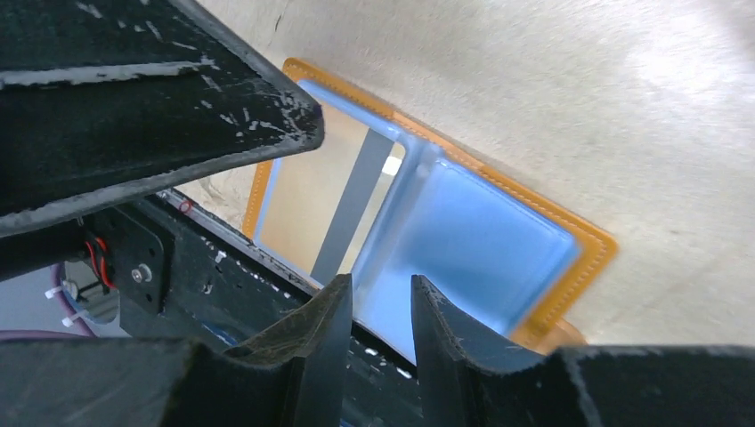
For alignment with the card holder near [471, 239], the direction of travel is right.
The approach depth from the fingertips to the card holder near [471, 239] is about 17 millimeters.
